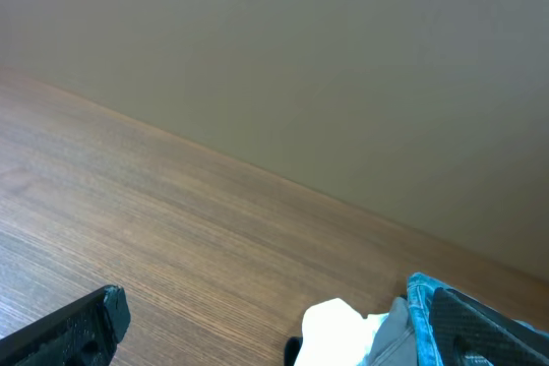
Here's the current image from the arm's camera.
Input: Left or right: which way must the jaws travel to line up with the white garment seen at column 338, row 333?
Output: The answer is right.
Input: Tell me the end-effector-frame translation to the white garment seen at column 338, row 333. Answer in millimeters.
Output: Using the gripper's own axes, the move from the fingertips to the white garment seen at column 338, row 333 is 55 mm to the right, 192 mm down and 155 mm forward.
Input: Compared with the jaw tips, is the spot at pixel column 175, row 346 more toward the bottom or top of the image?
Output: The spot at pixel column 175, row 346 is nearer the bottom of the image than the jaw tips.
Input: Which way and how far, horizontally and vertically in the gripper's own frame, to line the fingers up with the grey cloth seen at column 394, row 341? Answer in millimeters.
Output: To center the grey cloth seen at column 394, row 341 on the tool axis, the gripper moves 109 mm to the right and 197 mm down.
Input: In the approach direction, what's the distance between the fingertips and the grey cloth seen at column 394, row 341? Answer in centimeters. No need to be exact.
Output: 15 cm along the approach axis.
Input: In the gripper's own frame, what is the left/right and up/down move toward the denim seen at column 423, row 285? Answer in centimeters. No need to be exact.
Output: The sideways and vertical offset from the gripper's axis to the denim seen at column 423, row 285 is 18 cm to the right and 21 cm down.
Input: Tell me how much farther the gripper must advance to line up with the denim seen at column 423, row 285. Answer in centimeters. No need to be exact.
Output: About 25 cm, forward only.
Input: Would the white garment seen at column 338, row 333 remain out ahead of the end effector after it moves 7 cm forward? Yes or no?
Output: Yes.
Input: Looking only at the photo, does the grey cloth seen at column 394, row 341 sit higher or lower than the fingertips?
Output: In the photo, the grey cloth seen at column 394, row 341 appears lower than the fingertips.
